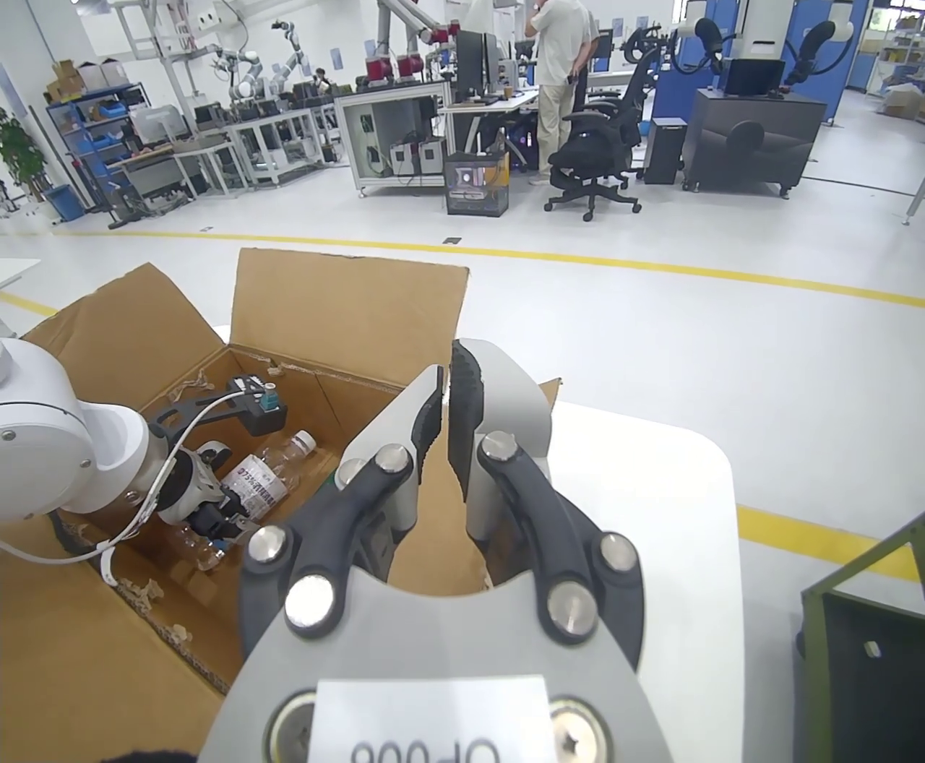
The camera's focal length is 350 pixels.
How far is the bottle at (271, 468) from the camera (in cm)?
44.1
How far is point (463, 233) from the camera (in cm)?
249.8
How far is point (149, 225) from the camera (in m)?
3.69
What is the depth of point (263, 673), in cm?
5.0
